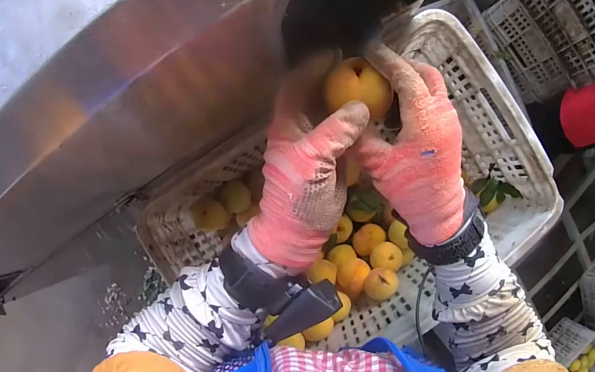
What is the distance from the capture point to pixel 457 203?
0.27 metres

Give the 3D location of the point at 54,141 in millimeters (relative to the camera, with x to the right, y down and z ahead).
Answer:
(-151, -23, 185)

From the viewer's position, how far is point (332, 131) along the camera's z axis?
0.25m

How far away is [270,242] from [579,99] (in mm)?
875

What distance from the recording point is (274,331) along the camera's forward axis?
296 mm

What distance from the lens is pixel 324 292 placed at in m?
0.28

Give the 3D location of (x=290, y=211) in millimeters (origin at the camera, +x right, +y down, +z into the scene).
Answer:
(-5, 18, 253)

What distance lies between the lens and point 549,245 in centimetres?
127.3

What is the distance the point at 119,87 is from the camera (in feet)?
0.60

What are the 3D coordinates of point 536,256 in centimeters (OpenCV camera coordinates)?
(100.4, 32.9, 125.7)

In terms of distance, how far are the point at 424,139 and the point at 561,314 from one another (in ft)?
5.95

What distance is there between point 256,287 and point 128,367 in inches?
5.07

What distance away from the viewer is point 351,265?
0.63 metres

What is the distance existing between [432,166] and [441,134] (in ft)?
0.08

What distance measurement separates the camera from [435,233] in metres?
0.27

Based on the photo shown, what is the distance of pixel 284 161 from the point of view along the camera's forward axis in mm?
252

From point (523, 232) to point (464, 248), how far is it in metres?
0.27

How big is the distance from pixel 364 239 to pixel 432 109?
0.44 meters
